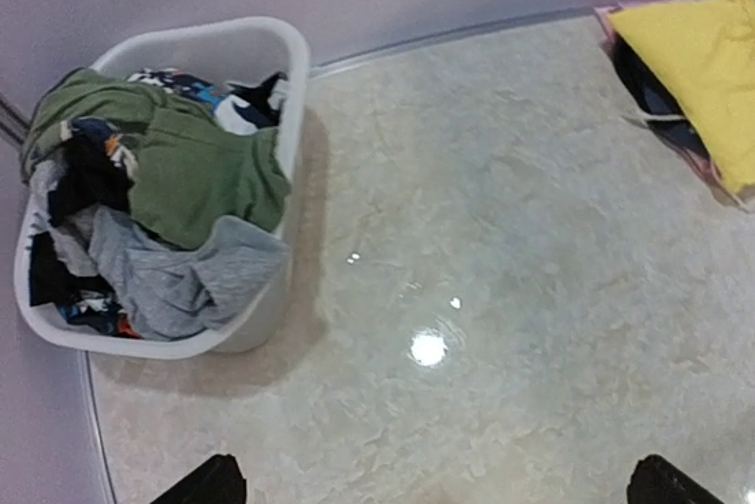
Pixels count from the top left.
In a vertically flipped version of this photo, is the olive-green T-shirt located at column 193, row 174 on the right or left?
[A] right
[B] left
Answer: B
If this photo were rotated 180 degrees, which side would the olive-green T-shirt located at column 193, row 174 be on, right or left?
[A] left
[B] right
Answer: B
